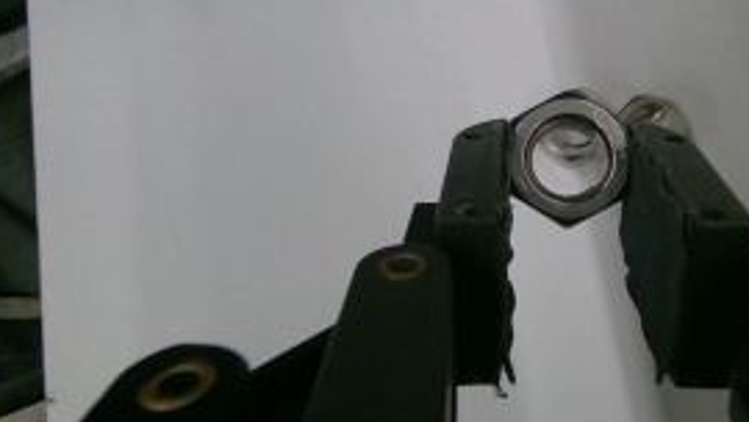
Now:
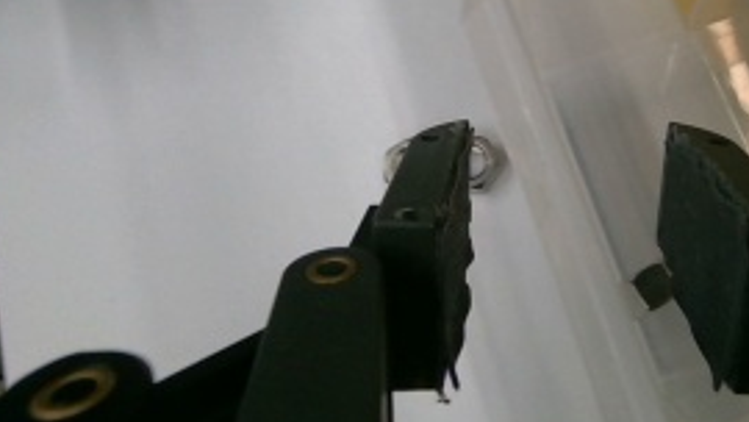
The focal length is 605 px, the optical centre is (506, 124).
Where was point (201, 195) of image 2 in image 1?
[293, 123]
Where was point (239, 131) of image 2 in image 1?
[348, 51]
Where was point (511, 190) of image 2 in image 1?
hidden
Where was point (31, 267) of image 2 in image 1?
[81, 183]
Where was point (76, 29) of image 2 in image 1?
out of view
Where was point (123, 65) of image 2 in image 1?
out of view
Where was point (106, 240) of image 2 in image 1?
[174, 162]
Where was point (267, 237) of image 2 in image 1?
[372, 186]
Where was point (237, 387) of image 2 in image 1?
on the gripper
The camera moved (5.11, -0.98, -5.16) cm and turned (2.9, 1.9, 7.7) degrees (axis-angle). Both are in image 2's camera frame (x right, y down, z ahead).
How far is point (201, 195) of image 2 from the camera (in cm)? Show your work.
Match in image 1: (293, 123)
Lens distortion: small
Corrected for the turn = (293, 123) rotated by (-2.9, -1.9, -7.7) degrees = (274, 184)
Parallax in x = 274 - 201 = 73 px
Pixels from centre = 274 - 506 = -232 px
Depth = (focal length * move right - pixels from centre * move ahead) / parallax = (605 * 5.11 - (-232) * (-5.16)) / 73 = (3091.55 - 1197.12) / 73 = 1894.43 / 73 = 26.0 cm
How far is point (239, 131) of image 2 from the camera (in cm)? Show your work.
Match in image 1: (348, 51)
Lens distortion: small
Corrected for the turn = (348, 51) rotated by (-2.9, -1.9, -7.7) degrees = (321, 105)
Parallax in x = 321 - 239 = 82 px
Pixels from centre = 321 - 506 = -185 px
Depth = (focal length * move right - pixels from centre * move ahead) / parallax = (605 * 5.11 - (-185) * (-5.16)) / 82 = (3091.55 - 954.6) / 82 = 2136.95 / 82 = 26.1 cm
